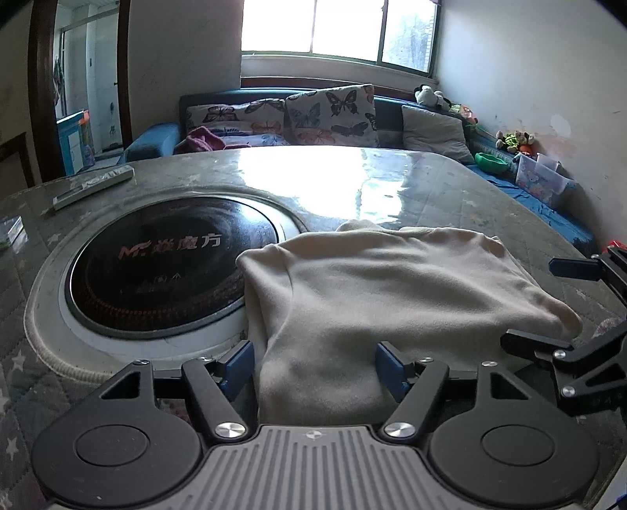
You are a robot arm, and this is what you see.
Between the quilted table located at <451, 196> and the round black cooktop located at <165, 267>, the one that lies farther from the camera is the quilted table.
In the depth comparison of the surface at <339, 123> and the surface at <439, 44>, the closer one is the surface at <339, 123>.
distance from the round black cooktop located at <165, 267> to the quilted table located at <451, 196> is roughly forty-three centimetres
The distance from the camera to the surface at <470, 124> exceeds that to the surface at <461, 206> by one hundred sixty-four centimetres.
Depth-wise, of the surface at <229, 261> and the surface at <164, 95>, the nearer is the surface at <229, 261>.
